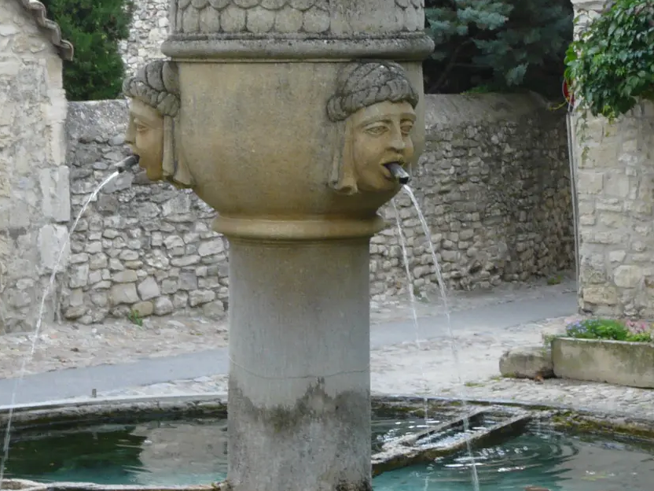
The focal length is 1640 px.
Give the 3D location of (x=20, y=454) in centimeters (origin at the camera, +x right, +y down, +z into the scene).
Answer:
(-115, 78, 613)

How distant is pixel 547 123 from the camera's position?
18387 mm

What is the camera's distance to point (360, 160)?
478 centimetres

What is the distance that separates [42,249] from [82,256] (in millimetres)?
363

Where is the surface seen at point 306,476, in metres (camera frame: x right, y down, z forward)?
(-0.06, 0.71, 5.08)

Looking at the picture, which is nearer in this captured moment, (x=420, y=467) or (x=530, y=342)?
(x=420, y=467)

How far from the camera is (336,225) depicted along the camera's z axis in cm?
497

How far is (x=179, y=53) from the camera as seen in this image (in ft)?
16.1

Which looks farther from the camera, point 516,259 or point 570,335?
point 516,259

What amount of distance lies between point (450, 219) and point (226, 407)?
1077cm

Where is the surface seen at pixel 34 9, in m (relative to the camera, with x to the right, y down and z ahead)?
(-2.37, -1.91, 13.29)

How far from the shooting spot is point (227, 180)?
4.91 m

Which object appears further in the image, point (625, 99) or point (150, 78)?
point (625, 99)

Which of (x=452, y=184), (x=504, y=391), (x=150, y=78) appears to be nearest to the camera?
(x=150, y=78)

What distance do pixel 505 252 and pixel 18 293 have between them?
616 centimetres

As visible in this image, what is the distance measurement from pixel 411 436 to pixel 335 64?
185 cm

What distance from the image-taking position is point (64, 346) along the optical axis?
13093 mm

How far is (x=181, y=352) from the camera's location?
43.1 ft

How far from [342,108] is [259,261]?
0.58 m

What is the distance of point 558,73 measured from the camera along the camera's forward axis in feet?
60.9

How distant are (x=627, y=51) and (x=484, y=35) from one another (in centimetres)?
485

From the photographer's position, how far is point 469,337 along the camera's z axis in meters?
14.1

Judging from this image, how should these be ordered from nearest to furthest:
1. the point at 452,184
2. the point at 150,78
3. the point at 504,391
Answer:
the point at 150,78 → the point at 504,391 → the point at 452,184
